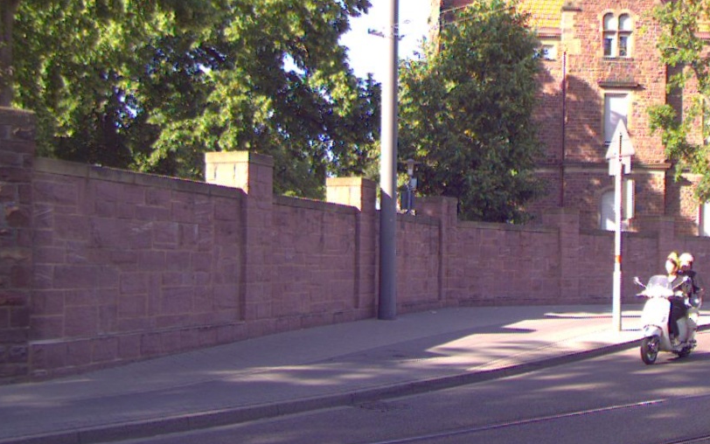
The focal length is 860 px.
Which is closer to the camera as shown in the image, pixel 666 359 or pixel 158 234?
pixel 158 234

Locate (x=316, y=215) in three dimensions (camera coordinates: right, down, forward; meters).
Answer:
(-0.67, -0.10, 15.35)

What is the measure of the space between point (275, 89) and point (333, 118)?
5.13 meters

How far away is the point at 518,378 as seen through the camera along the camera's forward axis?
411 inches

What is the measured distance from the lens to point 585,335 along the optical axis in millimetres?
14554

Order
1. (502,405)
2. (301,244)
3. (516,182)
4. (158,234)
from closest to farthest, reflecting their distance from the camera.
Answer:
1. (502,405)
2. (158,234)
3. (301,244)
4. (516,182)

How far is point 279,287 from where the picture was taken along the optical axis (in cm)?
1412

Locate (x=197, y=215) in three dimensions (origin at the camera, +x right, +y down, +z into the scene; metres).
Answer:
(-2.17, -0.09, 12.07)

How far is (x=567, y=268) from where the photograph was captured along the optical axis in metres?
24.3

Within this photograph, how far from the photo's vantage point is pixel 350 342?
490 inches

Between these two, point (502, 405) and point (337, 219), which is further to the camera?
point (337, 219)

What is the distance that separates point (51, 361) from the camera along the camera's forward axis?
9491 millimetres

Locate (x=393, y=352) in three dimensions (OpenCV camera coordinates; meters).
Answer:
(0.54, 1.70, 11.56)

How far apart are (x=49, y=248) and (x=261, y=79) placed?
24.1m

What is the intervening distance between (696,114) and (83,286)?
40.1m

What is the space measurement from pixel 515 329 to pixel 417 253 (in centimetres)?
540

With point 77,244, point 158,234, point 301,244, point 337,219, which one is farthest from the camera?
point 337,219

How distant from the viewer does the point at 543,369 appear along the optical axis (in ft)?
36.2

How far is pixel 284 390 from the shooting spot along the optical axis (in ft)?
28.6

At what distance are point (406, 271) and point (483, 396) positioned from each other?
33.7 feet

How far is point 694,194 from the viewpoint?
4137cm

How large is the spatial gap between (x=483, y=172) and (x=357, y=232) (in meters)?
8.96

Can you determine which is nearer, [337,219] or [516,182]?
[337,219]
